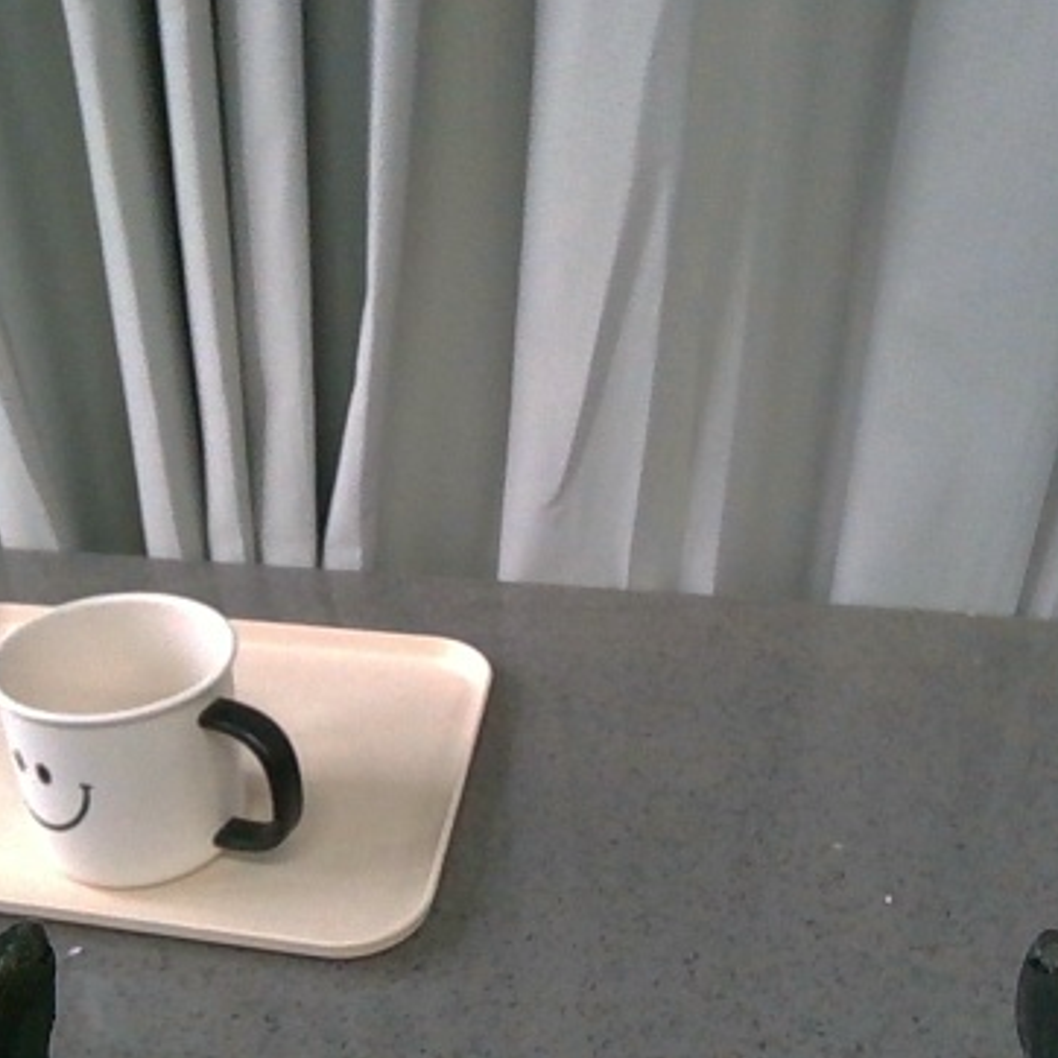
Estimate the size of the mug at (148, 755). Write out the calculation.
Real span ≈ 12.2 cm
Endpoints: (92, 597), (190, 873)
Apparent span = √((190 − 92)² + (873 − 597)²) = 293 px
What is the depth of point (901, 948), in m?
0.43
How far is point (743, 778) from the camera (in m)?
0.53
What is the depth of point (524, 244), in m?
0.58
